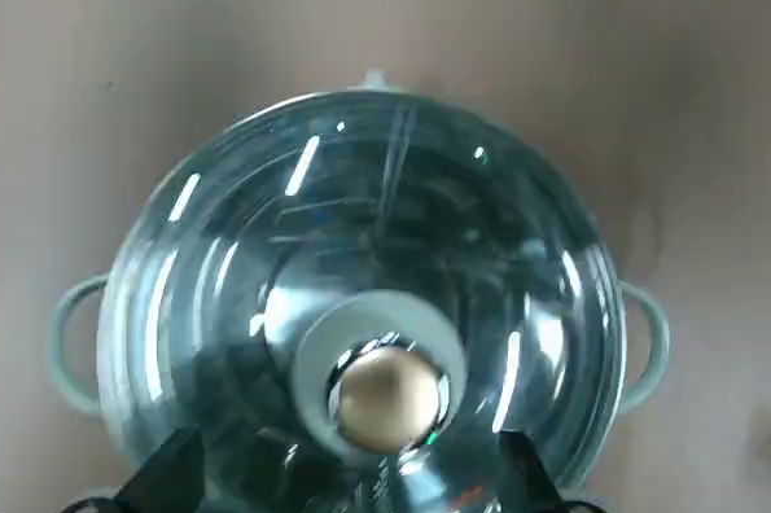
**What distance lies between the round knob at (x=385, y=395) and the tips of the gripper in meters? Tell me briefly.**
approx 0.027 m

